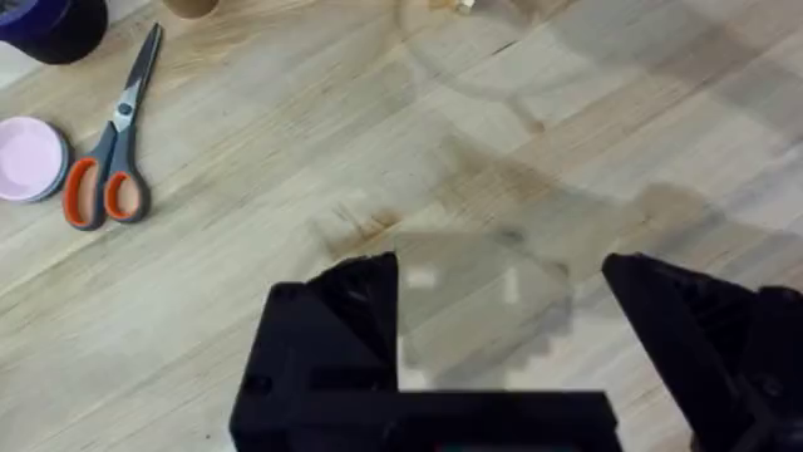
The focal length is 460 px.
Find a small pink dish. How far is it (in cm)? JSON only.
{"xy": [28, 156], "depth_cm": 43.0}
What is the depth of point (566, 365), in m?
0.411
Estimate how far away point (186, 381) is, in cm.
41.8
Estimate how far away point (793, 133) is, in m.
0.427
